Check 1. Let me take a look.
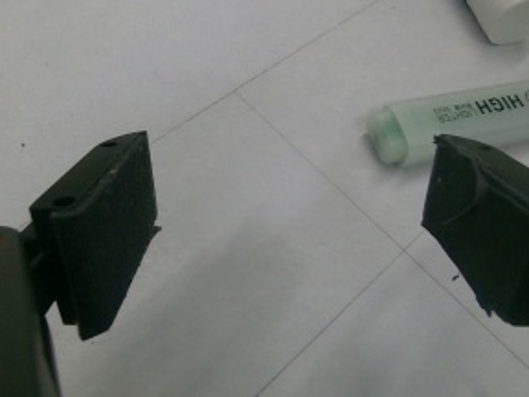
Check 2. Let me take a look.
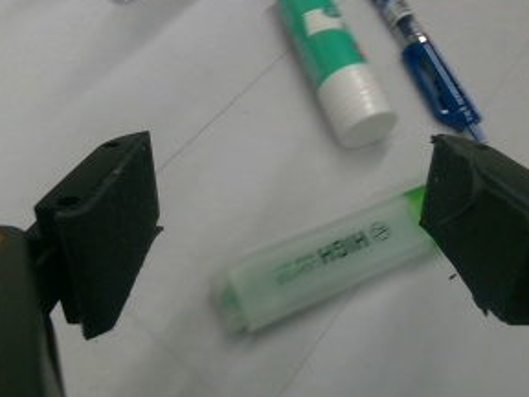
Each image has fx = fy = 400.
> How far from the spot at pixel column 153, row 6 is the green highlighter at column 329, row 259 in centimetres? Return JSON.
{"estimate_cm": 15.9}
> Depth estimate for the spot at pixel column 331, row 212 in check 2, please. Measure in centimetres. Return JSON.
{"estimate_cm": 16.4}
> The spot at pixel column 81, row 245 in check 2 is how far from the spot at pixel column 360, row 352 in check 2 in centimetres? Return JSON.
{"estimate_cm": 10.8}
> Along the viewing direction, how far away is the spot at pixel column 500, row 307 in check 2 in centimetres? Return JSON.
{"estimate_cm": 8.1}
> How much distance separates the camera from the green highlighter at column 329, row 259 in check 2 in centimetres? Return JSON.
{"estimate_cm": 14.2}
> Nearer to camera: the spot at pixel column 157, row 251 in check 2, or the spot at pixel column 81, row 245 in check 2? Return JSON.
{"estimate": "spot at pixel column 81, row 245 in check 2"}
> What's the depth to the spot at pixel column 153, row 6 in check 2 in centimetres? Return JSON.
{"estimate_cm": 20.5}
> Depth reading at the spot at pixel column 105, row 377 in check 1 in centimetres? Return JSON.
{"estimate_cm": 11.8}
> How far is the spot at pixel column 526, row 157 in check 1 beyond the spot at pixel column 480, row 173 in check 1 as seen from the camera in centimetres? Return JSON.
{"estimate_cm": 6.9}
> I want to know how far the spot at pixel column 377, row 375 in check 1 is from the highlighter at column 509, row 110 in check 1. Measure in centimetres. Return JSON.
{"estimate_cm": 10.8}
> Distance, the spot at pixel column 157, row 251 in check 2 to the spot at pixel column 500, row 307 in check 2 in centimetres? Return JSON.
{"estimate_cm": 11.7}
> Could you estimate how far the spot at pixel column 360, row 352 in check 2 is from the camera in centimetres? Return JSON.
{"estimate_cm": 14.3}
